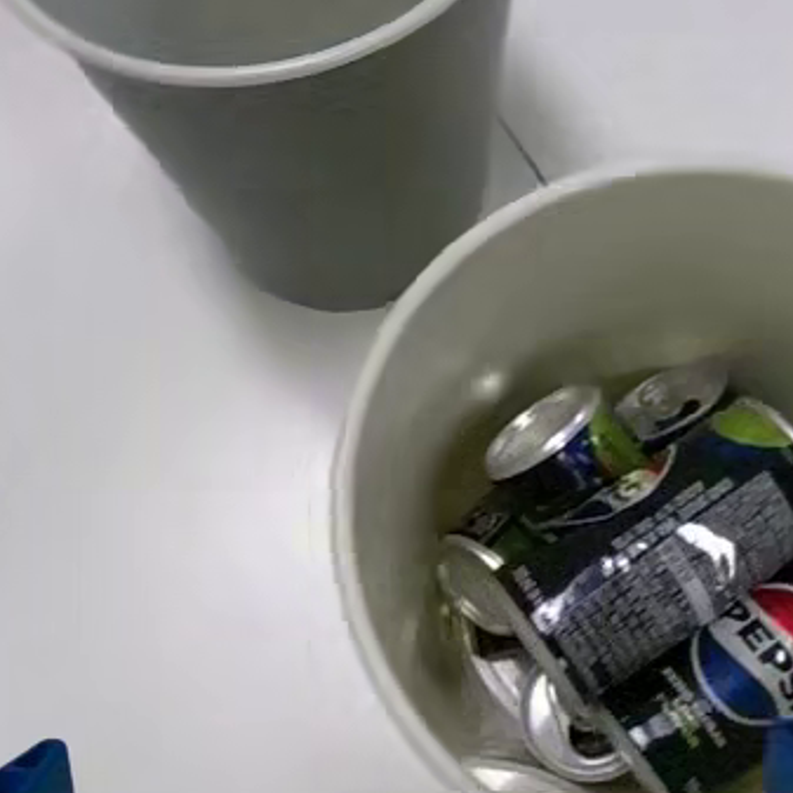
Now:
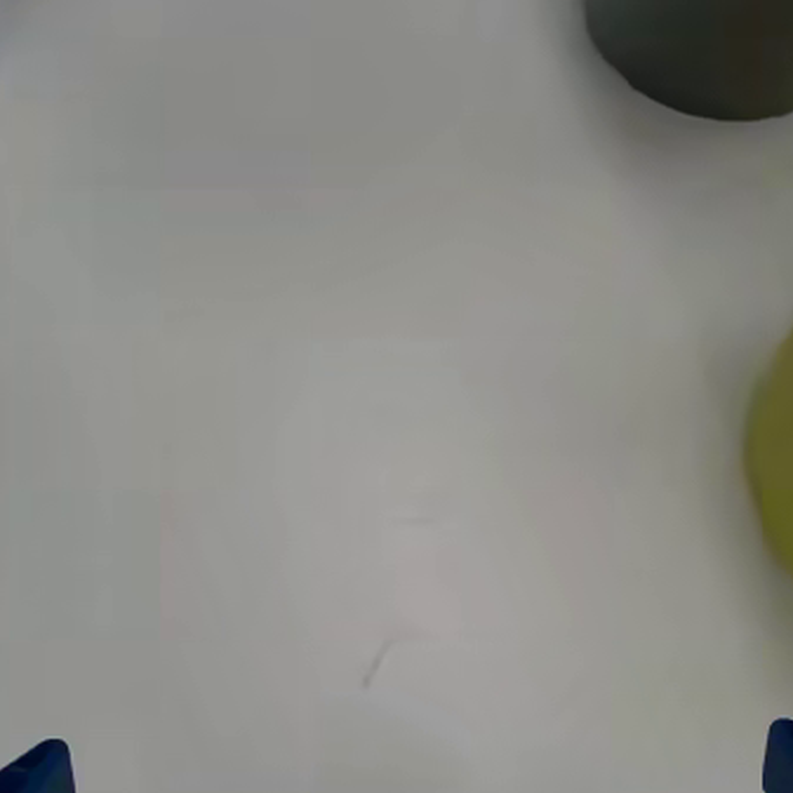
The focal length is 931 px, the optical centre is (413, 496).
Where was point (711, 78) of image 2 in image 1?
[338, 289]
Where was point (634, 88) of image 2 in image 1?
[283, 301]
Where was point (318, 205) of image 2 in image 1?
[26, 515]
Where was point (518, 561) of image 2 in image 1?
out of view
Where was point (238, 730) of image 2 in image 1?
out of view
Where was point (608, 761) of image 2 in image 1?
out of view
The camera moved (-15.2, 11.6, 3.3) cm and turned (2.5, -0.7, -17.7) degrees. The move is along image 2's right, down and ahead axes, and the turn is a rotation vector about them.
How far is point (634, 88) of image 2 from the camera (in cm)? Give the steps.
Same point in image 1: (283, 301)
Lens distortion: small
Corrected for the turn = (283, 301) rotated by (-2.5, 0.7, 17.7) degrees = (354, 314)
Shift in x = 354 - 634 = -280 px
Pixels from centre = 354 - 413 = -59 px
Depth = (focal length * move right - pixels from centre * move ahead) / shift = (931 * (-15.2) - (-59) * 3.3) / (-280) = (-14151.2 - (-194.7)) / (-280) = -13956.5 / (-280) = 49.8 cm
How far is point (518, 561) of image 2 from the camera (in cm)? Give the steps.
Same point in image 1: out of view, so can't triangulate
Estimated depth: about 41.7 cm
